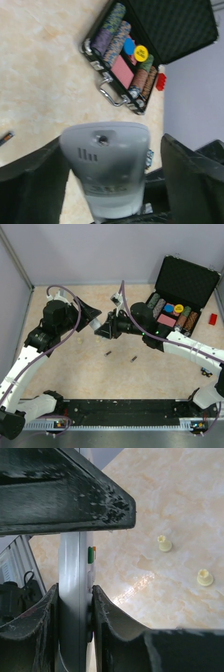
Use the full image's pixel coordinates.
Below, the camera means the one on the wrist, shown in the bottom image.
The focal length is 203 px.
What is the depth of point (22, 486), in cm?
8.3
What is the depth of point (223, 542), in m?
0.347
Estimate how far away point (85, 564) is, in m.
0.110
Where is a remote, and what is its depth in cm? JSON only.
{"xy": [73, 569], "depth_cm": 11.0}
